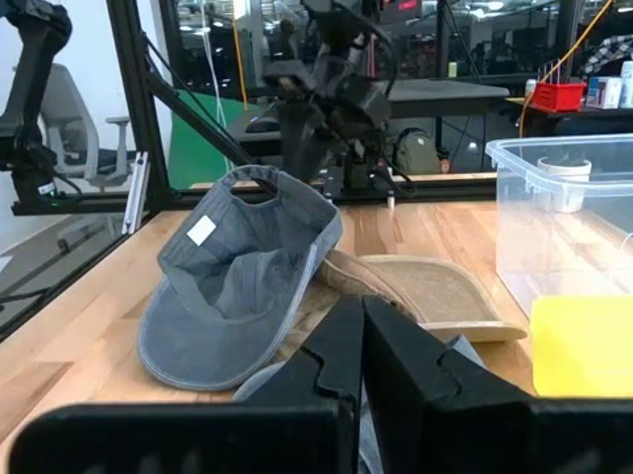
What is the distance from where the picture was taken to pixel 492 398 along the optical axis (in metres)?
0.056

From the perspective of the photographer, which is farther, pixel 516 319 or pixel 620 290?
pixel 516 319

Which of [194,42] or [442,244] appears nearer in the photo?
[442,244]

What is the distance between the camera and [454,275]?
43.0cm

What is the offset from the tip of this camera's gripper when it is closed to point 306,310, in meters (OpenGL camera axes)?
(-0.022, -0.054, -0.319)

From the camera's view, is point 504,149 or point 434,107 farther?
point 434,107

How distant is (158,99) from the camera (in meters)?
0.712

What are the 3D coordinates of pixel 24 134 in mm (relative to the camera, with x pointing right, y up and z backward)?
(-507, 177, -744)

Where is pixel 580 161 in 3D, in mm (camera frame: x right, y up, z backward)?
(290, 83, -460)

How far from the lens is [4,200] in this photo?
9.326 ft

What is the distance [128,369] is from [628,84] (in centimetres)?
310.7

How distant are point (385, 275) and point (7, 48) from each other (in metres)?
3.355

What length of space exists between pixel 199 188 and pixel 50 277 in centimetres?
34.3

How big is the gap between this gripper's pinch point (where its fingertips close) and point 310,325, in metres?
0.291

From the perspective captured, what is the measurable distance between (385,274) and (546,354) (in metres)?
0.166

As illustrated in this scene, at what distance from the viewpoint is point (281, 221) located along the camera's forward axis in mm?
458

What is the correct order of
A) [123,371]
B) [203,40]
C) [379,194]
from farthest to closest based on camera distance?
[203,40]
[379,194]
[123,371]

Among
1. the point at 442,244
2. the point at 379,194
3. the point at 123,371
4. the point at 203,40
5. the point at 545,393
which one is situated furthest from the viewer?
the point at 203,40

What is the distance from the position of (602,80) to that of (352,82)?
9.135ft

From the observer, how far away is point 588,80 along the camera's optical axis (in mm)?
2635

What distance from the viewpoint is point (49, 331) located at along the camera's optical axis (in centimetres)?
43.5

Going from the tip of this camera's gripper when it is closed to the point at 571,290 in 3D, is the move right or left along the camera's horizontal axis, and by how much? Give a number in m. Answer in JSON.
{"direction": "right", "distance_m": 0.195}

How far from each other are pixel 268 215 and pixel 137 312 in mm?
175

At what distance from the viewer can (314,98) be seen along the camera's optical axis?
501 millimetres

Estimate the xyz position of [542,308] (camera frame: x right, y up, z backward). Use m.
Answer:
(0.166, -0.053, -0.308)

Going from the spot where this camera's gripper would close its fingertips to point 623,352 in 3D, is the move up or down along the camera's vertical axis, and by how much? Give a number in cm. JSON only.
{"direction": "down", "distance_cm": 6.7}

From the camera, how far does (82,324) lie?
444mm
